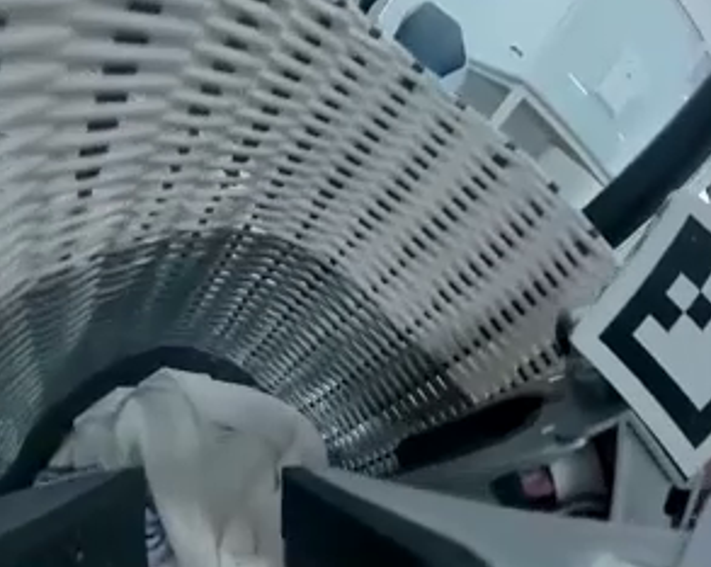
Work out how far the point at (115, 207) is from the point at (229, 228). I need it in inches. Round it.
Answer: Roughly 4in
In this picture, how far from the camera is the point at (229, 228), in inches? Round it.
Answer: Roughly 9in
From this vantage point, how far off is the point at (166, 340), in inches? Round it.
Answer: Roughly 11in
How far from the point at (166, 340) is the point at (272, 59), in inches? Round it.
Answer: Roughly 9in
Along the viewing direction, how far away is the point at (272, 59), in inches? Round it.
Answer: Roughly 5in
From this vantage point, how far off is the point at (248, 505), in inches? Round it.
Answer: Roughly 10in
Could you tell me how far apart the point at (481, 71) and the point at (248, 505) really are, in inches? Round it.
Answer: Roughly 108in
